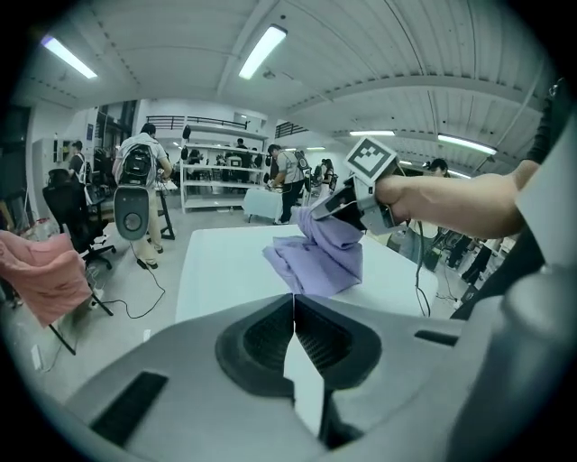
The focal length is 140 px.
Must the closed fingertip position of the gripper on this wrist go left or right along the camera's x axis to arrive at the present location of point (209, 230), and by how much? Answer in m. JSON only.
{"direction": "left", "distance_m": 0.315}

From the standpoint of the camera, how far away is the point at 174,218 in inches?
85.82

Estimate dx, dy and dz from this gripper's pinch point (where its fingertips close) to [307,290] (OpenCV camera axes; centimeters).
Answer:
(2.9, 8.1, 16.6)

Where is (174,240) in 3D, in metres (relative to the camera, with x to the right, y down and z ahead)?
(-1.661, 0.185, 1.593)

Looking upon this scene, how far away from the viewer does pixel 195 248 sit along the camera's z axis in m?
0.356

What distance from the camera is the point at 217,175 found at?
3506 millimetres

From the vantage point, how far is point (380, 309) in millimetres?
249

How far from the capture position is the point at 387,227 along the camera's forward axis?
200 millimetres

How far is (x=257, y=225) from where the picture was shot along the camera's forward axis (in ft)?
8.414

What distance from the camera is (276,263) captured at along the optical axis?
0.348 m

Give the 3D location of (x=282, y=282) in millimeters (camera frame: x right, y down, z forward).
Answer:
(-19, 129, 303)

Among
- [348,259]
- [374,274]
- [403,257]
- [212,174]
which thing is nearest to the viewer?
[348,259]

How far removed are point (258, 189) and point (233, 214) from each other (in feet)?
3.137

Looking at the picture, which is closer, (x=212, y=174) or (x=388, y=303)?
(x=388, y=303)

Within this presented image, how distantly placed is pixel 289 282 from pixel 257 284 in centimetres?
7.4

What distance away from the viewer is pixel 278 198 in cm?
236.0

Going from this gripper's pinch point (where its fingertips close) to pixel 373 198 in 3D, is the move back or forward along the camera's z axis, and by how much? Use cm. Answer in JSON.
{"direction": "forward", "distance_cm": 7.9}

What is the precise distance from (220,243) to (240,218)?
95.98 inches

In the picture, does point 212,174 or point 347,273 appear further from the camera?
point 212,174

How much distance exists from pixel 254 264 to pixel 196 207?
3371 millimetres

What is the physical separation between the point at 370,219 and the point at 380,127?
447.6 cm

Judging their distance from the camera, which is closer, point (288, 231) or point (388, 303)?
point (388, 303)

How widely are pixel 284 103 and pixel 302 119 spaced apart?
88.7 cm

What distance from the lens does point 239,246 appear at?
1.350 feet

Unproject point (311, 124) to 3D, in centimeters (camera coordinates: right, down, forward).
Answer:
(66.6, -330.7, 374.7)

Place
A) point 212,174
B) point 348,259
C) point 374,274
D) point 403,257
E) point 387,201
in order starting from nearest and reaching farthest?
point 387,201
point 348,259
point 374,274
point 403,257
point 212,174

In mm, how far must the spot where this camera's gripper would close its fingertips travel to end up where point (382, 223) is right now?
182
